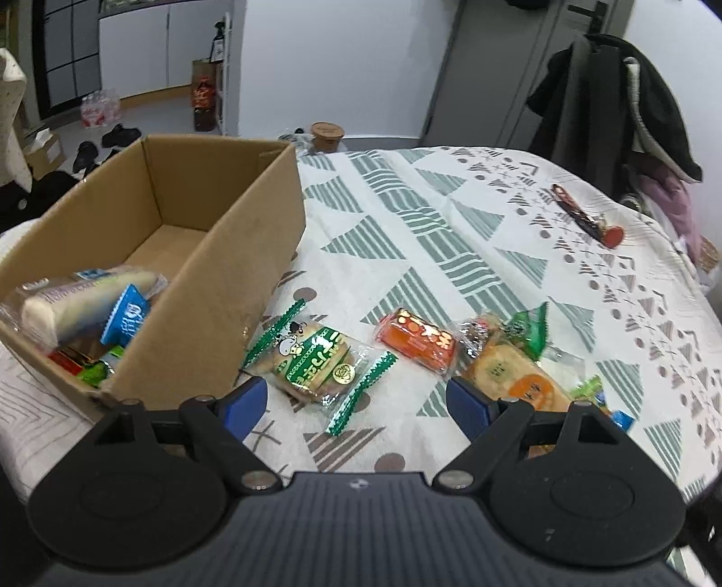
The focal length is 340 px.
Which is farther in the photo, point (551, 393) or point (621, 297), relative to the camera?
point (621, 297)

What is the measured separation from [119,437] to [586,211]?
632 mm

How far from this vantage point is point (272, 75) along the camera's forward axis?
1017 millimetres

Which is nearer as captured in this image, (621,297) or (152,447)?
(152,447)

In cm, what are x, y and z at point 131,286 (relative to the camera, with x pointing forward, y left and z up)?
(17.9, 14.5, 0.9)

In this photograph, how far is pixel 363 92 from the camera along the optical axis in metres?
1.23

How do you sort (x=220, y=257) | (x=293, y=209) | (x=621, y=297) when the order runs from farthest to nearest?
1. (x=621, y=297)
2. (x=293, y=209)
3. (x=220, y=257)

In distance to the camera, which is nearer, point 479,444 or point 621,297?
point 479,444

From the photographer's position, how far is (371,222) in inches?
13.09

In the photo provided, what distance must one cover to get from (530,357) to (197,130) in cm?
173.5

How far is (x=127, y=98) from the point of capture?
1.54 m

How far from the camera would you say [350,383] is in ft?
0.63

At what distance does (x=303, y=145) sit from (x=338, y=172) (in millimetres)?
886

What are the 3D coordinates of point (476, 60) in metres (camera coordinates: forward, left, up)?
(1.097, -0.504, 1.025)

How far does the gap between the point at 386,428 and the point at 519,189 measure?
0.42m

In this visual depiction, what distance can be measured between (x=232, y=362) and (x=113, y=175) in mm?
188

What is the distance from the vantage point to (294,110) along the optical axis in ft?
3.86

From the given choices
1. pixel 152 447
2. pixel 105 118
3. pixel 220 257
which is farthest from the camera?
pixel 105 118

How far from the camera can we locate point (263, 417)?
0.609 feet

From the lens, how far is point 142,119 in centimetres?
144.1

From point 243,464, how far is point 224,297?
0.11m

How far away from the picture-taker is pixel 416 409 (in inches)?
7.97

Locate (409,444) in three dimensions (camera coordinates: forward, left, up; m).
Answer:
(0.184, -0.031, -0.085)
